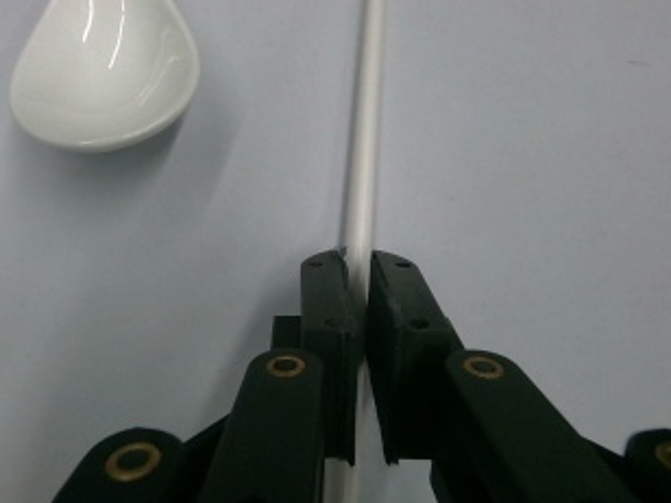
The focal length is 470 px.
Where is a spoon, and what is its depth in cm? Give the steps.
Location: (103, 86)
Edge pixels: (14, 76), (197, 76)
Size in the image = 197 - 14 = 183 px
True size ≈ 4.2 cm
Distance = focal length * true size / size in the image = 470 * 4.2 / 183 = 10.8 cm
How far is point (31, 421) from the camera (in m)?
0.10
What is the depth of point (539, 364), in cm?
11.3
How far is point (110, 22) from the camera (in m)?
0.12
